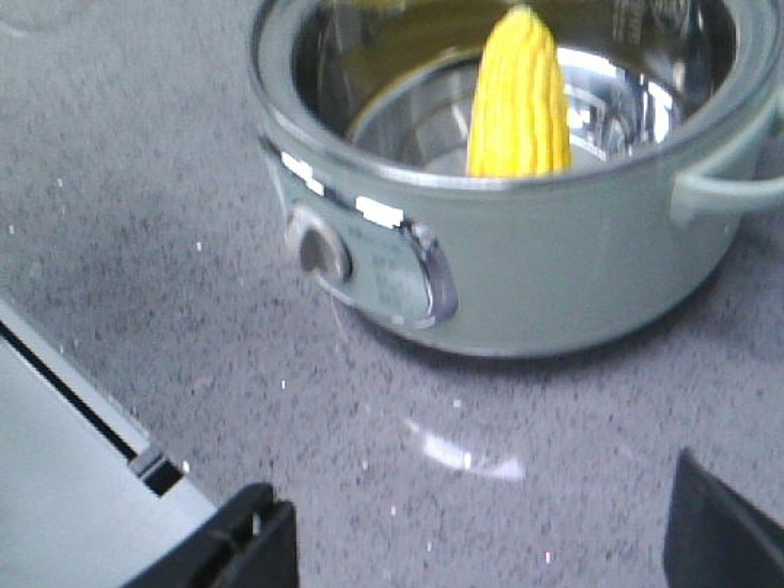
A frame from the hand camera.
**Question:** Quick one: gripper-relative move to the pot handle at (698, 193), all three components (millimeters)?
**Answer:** 85mm to the right / 25mm up / 177mm forward.

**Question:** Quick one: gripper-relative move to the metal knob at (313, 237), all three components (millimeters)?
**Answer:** 69mm to the left / 1mm up / 207mm forward.

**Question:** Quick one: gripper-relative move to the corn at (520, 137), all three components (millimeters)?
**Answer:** 22mm to the right / 38mm up / 253mm forward.

